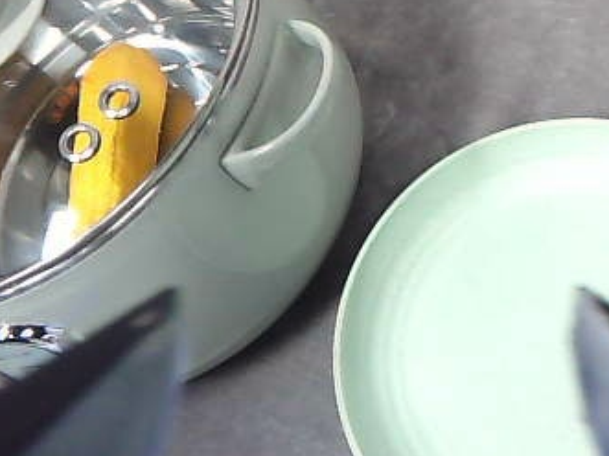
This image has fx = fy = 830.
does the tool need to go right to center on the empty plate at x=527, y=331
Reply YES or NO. YES.
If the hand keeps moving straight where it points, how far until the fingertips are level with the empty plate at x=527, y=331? Approximately 20.3cm.
